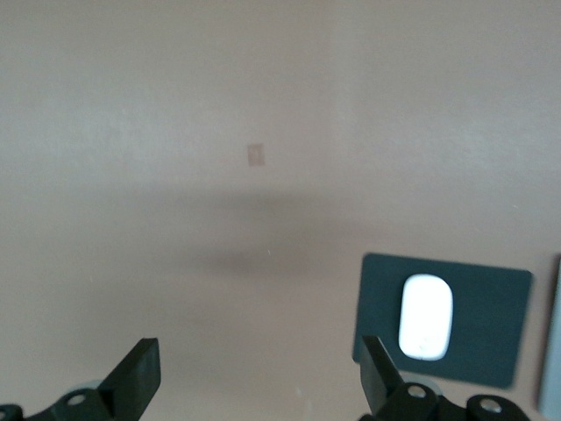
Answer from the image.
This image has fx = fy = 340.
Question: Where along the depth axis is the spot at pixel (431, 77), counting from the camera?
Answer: Depth: 40.0cm.

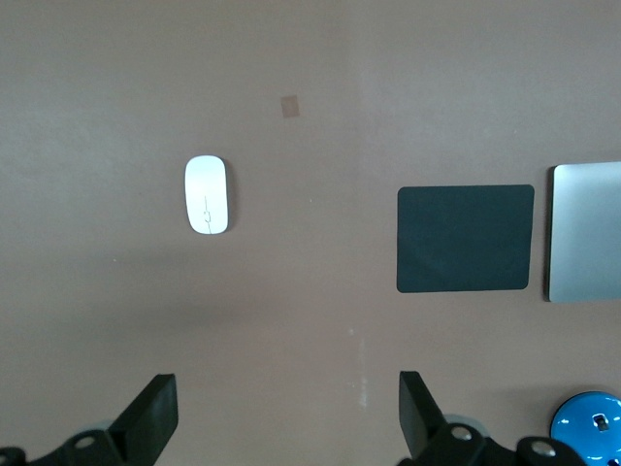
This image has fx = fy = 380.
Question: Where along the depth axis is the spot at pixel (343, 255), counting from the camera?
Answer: Depth: 57.1cm.

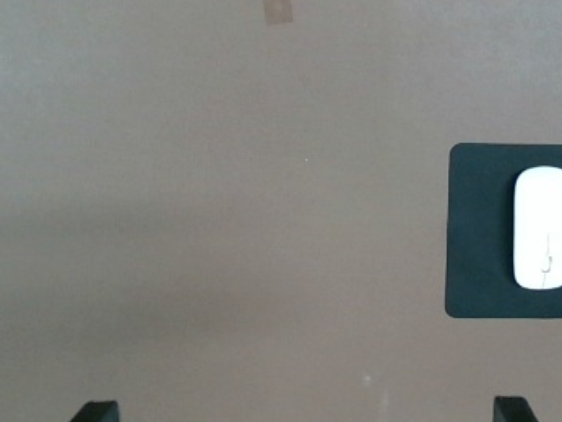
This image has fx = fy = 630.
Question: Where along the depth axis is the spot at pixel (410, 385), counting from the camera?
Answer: Depth: 59.6cm.

